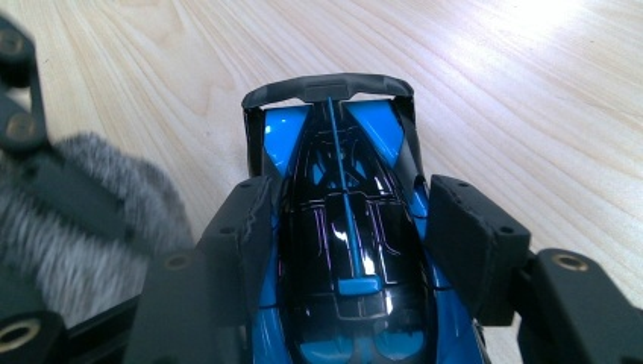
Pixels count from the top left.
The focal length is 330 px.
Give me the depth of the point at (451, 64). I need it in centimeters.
18.8 centimeters

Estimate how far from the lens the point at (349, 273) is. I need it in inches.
3.0 inches

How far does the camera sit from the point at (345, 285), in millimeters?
73 millimeters

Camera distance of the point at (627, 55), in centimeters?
18.5 centimeters

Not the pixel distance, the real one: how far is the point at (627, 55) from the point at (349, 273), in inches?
8.6 inches

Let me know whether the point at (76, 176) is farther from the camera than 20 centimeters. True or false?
False

